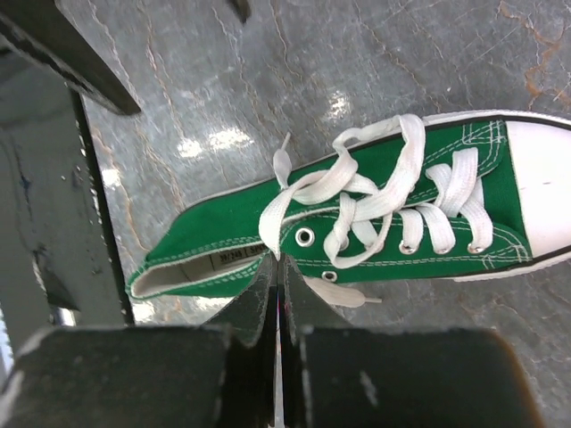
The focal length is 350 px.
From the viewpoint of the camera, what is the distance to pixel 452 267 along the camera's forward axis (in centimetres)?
18.2

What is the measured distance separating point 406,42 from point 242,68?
107 millimetres

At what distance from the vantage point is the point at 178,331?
0.035 meters

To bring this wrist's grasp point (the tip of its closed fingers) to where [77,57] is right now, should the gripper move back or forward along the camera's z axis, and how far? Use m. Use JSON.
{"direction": "back", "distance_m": 0.042}

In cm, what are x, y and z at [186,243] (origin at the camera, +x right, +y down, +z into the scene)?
(-5.4, 1.6, 19.6)

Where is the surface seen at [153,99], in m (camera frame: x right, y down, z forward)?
(-0.096, -0.084, 0.254)

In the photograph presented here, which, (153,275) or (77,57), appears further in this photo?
(153,275)

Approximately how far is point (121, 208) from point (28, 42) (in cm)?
18.5

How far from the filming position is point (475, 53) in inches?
8.10

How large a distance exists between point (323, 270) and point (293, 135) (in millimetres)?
98

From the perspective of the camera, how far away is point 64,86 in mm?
267

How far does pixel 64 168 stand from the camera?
27.2 cm

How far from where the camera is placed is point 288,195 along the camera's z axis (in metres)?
0.141

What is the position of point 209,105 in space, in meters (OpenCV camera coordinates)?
(-0.053, -0.077, 0.245)

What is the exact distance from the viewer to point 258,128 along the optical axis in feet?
0.780

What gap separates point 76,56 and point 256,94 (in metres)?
0.141

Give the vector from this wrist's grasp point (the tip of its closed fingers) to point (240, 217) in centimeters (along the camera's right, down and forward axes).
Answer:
(-2.3, -1.9, 5.3)

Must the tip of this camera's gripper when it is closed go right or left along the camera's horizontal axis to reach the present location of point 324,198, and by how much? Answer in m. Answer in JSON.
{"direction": "right", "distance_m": 0.020}

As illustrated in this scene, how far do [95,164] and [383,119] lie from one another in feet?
0.707

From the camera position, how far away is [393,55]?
216 mm

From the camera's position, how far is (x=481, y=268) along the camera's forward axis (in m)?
0.181

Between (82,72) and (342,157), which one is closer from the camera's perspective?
(82,72)

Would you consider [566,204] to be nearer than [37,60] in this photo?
No

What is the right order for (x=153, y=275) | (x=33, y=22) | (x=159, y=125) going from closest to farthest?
(x=33, y=22) → (x=153, y=275) → (x=159, y=125)

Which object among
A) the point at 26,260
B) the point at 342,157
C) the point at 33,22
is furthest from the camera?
the point at 26,260

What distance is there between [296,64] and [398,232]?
133 millimetres

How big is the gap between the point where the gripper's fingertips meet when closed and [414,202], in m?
0.072
